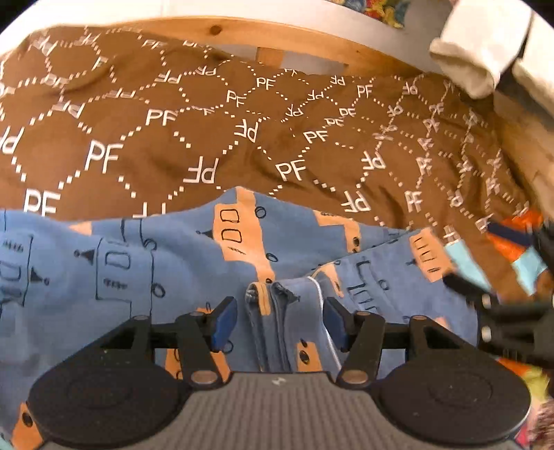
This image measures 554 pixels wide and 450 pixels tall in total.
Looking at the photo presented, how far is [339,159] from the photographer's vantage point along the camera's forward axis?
0.906ft

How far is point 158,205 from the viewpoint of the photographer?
203 mm

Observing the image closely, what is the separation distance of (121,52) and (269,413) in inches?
14.78

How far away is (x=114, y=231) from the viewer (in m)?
0.148

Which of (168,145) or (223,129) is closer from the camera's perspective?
(168,145)

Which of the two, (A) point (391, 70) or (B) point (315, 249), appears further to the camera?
(A) point (391, 70)

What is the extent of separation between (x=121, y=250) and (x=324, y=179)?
0.204 metres

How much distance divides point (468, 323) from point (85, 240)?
31.8cm

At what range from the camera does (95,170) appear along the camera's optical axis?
16.5 cm

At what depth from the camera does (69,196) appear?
147 millimetres

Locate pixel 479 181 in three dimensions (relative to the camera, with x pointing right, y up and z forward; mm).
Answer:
(313, 92, 308)

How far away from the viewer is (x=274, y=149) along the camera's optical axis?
0.923ft

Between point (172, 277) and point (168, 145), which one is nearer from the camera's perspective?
point (172, 277)

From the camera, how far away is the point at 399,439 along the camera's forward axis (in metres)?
0.038

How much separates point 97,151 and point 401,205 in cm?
31.5

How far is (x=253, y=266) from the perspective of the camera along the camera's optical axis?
0.194m

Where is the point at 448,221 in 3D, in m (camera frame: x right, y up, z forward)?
(0.230, 0.026, 0.298)

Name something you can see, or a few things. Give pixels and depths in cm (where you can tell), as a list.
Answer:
- brown bedspread (242, 121): 26.2 cm
- pants (266, 311): 16.2 cm
- patchwork quilt (519, 249)
